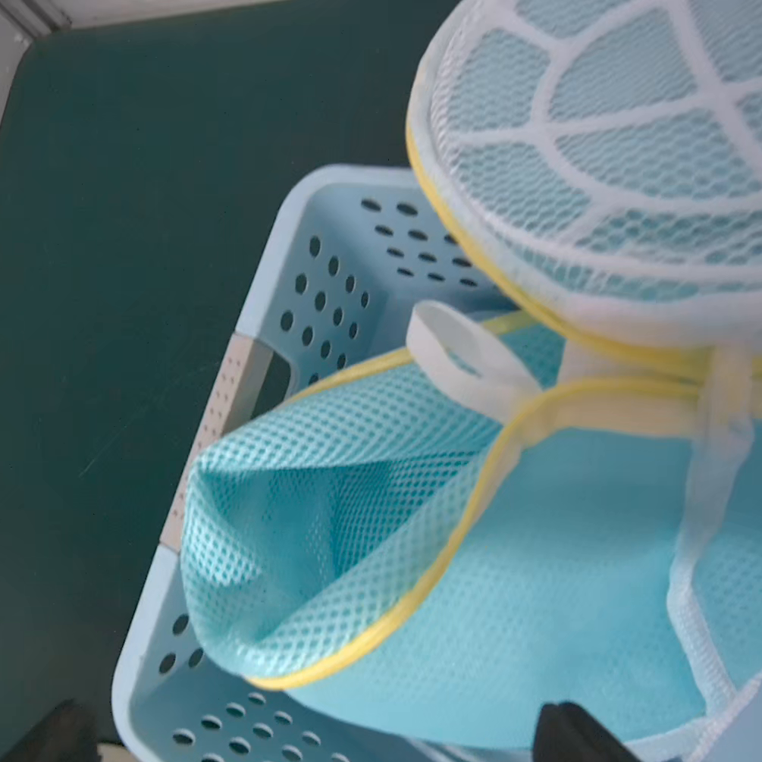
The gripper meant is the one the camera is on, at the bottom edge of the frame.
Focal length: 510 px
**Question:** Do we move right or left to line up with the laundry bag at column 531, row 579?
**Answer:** Looks like right.

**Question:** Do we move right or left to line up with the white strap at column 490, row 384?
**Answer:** Looks like right.

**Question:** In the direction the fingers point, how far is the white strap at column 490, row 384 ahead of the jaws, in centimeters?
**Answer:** Something like 5.5 centimeters.

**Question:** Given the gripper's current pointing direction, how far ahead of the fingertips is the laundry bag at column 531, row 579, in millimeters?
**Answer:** Looks like 56 millimeters.

